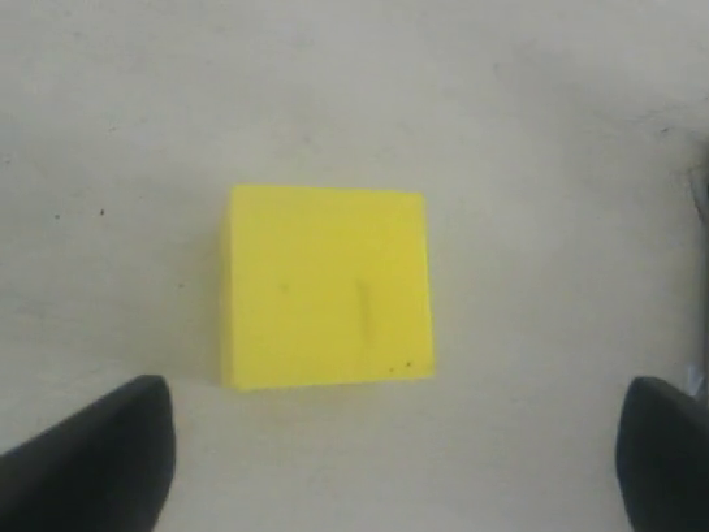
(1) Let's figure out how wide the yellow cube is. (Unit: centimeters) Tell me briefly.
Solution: Looks like 6.0 cm.
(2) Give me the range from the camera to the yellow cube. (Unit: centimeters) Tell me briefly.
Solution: Its depth is about 18.6 cm.
